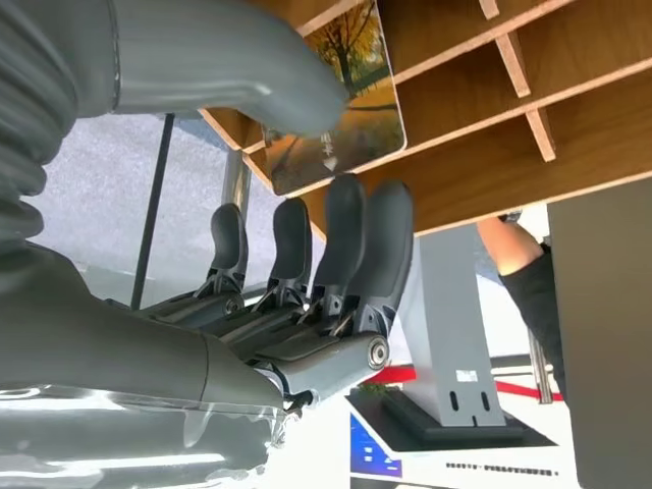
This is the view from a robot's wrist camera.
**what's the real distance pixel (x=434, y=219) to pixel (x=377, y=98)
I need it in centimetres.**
Close to 6.1cm.

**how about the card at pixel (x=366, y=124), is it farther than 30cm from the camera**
no

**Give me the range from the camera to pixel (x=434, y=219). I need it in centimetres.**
About 17.3cm from the camera.

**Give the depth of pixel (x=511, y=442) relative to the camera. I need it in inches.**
Around 33.1in.

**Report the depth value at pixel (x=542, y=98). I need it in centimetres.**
Close to 12.7cm.

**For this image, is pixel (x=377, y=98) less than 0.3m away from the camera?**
yes

